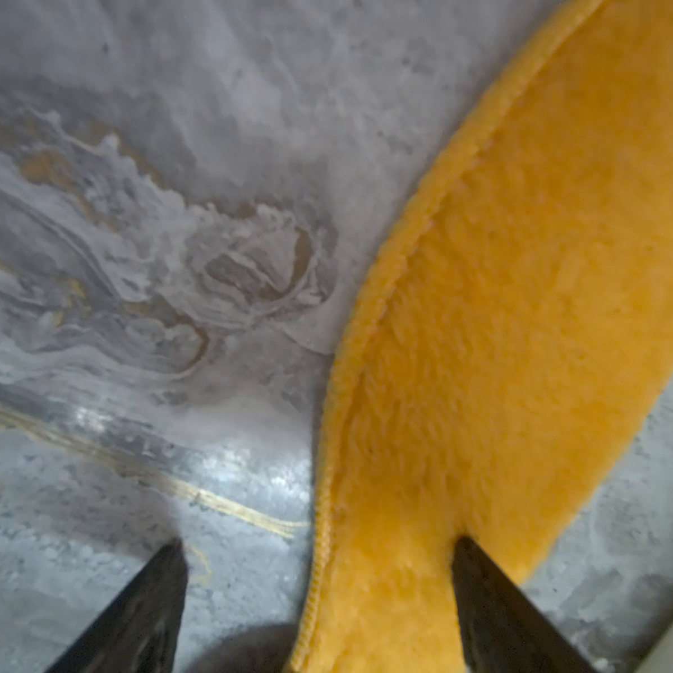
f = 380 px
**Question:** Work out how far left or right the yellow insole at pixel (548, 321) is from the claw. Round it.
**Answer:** Right: 0.05 meters.

